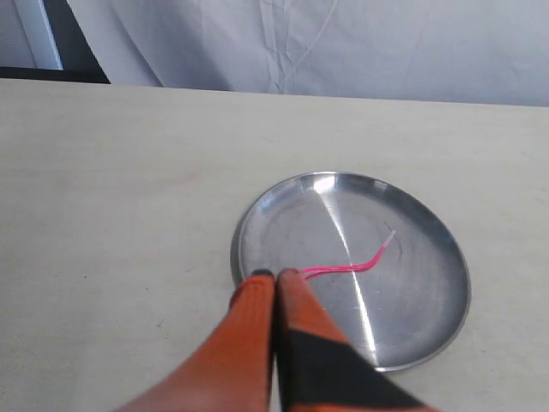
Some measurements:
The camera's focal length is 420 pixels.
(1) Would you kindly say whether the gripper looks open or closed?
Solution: It looks closed.
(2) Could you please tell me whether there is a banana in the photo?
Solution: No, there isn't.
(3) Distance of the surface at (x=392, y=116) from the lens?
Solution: ~70 cm
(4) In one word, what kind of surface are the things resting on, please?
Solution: Table
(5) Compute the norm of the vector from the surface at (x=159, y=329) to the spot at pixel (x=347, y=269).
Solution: ~21 cm
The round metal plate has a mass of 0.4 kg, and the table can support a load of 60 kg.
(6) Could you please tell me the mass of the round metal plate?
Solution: The round metal plate has a mass of 0.4 kg.
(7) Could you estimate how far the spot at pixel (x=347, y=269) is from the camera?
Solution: ~48 cm
